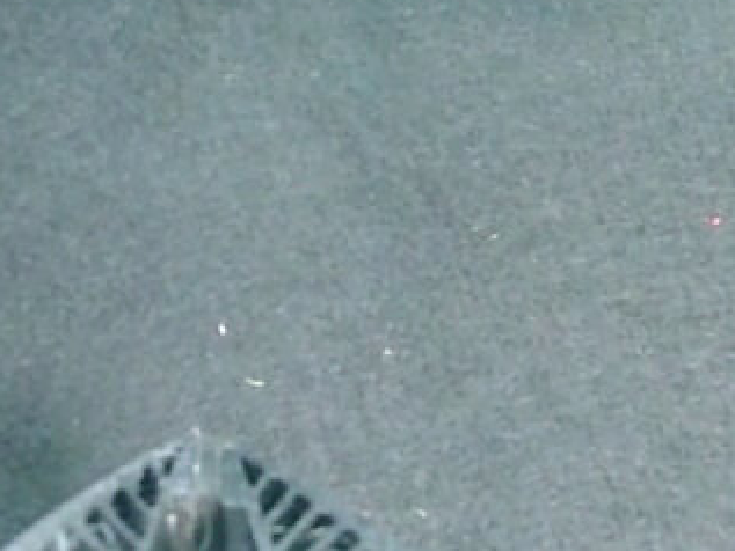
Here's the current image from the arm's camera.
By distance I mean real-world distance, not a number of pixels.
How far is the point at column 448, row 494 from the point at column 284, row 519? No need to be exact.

About 54 mm.

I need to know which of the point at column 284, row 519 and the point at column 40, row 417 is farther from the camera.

The point at column 40, row 417.

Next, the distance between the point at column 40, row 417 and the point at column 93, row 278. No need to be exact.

About 23 mm.

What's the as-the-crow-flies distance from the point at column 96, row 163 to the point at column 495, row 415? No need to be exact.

About 76 mm.

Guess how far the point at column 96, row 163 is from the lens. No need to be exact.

About 167 mm.

